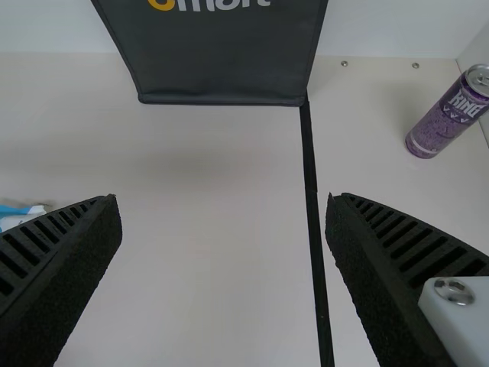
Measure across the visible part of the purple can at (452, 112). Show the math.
True size ≈ 5.3 cm
Opposite edges: (440, 99), (467, 127)
Size in pixels = √((467 − 440)² + (127 − 99)²) = 39 px
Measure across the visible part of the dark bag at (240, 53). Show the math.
True size ≈ 29.0 cm
Opposite edges: (121, 53), (315, 53)
Size in pixels = 315 − 121 = 194 px
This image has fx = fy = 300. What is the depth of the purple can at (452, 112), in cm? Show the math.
Distance from the camera = focal length × true size / size in pixels = 300 × 5.3 / 39 = 40.8 cm
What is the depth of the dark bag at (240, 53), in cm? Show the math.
Distance from the camera = focal length × true size / size in pixels = 300 × 29.0 / 194 = 44.8 cm
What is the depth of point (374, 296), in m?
0.076
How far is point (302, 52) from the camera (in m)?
0.441
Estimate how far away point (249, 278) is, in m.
0.418
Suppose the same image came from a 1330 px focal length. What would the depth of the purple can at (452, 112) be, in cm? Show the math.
Distance from the camera = focal length × true size / size in pixels = 1330 × 5.3 / 39 = 180.7 cm
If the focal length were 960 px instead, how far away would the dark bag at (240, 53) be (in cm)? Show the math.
Distance from the camera = focal length × true size / size in pixels = 960 × 29.0 / 194 = 143.5 cm
